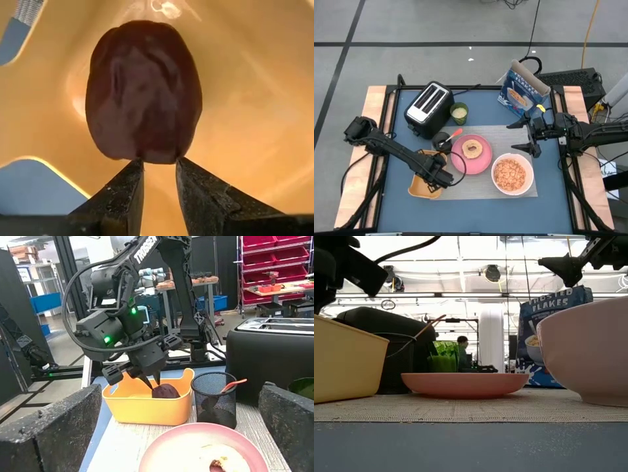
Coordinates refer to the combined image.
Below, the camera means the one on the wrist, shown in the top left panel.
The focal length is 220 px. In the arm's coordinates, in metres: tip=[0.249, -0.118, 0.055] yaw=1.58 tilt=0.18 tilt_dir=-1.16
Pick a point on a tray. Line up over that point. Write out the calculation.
Tray: at (280, 104)
Going straight down, the gripper lands at: (164, 164)
Gap right in the image ≈ 0.069 m
Gap up in the image ≈ 0.016 m
Image right, in the arm's axes = (cos(yaw), sin(yaw)) = (cos(1.58), sin(1.58)) = (-0.009, 1.000)
Image up, in the arm's axes = (-sin(yaw), cos(yaw)) = (-1.000, -0.009)
Move = gap right × image right + gap up × image up = 0.069 × (-0.009, 1.000) + 0.016 × (-1.000, -0.009) = (-0.017, 0.069) m
New position = tip + move = (0.249, -0.118) + (-0.017, 0.069) = (0.232, -0.049) m
Length of the move = √((-0.017)² + 0.069²) = 0.071 m
Lined up to begin with (within 0.02 m)? 0.071 ≥ 0.02, so no
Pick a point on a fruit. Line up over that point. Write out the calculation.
Fruit: at (143, 100)
Going straight down, the gripper lands at: (164, 164)
Gap right in the image ≈ -0.012 m
Gap up in the image ≈ 0.030 m
Image right, in the arm's axes = (cos(yaw), sin(yaw)) = (cos(1.58), sin(1.58)) = (-0.009, 1.000)
Image up, in the arm's axes = (-sin(yaw), cos(yaw)) = (-1.000, -0.009)
Move = gap right × image right + gap up × image up = -0.012 × (-0.009, 1.000) + 0.030 × (-1.000, -0.009) = (-0.030, -0.012) m
New position = tip + move = (0.249, -0.118) + (-0.030, -0.012) = (0.219, -0.130) m
Length of the move = √((-0.030)² + (-0.012)²) = 0.032 m
Lined up to begin with (within 0.02 m)? 0.032 ≥ 0.02, so no
